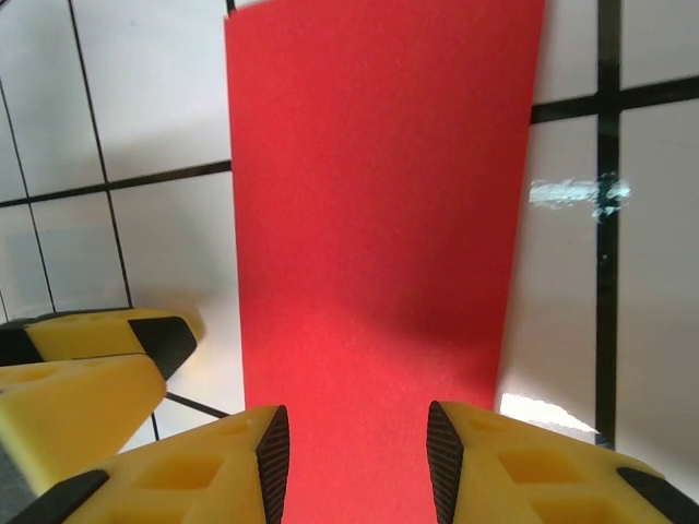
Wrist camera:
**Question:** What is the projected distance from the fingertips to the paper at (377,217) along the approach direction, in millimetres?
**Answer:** It's 42 millimeters.

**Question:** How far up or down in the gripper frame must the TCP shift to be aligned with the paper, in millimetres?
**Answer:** A correction of 32 millimeters up.

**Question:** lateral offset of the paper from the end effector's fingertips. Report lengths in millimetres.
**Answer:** It's 5 millimeters to the right.

